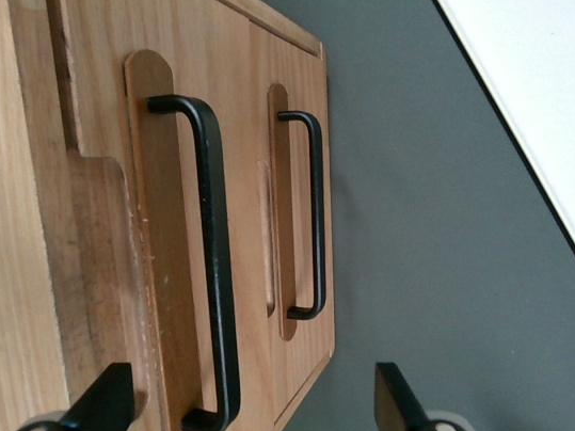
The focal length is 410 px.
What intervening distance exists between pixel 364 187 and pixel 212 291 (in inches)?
11.13

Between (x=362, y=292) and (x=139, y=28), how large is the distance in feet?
1.17

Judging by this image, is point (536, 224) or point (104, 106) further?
point (536, 224)

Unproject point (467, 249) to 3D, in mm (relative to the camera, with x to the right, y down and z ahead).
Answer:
(177, 33, 408)

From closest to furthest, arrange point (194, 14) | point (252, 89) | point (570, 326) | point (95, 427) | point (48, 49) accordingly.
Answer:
point (95, 427), point (48, 49), point (194, 14), point (252, 89), point (570, 326)

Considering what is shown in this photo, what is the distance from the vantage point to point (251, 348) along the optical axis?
28.7 centimetres

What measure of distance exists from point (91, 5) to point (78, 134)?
0.05 metres

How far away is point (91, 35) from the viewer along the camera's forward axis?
0.528 feet

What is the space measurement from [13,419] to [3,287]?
0.06m

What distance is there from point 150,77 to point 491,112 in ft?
1.04

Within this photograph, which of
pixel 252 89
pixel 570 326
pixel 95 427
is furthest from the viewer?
pixel 570 326

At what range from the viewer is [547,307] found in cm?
38.6

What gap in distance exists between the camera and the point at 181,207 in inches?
8.15

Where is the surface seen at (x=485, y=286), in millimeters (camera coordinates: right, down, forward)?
(195, 70, 406)

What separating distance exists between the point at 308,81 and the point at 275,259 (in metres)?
0.17

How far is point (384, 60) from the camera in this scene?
41.3 centimetres

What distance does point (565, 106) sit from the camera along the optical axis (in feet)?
1.17

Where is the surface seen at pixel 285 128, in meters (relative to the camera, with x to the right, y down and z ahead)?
(-0.002, -0.070, 0.333)

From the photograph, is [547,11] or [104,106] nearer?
[104,106]

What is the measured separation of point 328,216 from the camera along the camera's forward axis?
45.2cm

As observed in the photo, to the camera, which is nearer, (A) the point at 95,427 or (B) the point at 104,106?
(A) the point at 95,427

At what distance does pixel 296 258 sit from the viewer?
36.0 centimetres

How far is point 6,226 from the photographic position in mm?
152
